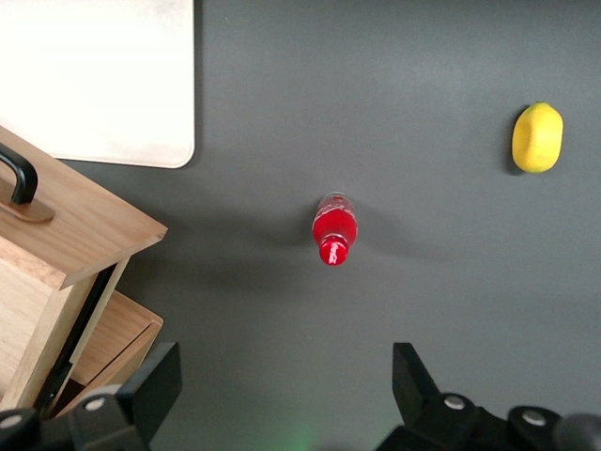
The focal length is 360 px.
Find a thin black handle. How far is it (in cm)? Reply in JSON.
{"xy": [25, 187], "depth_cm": 27.2}
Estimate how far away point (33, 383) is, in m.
0.317
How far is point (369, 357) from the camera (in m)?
0.593
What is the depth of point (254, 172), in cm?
52.9
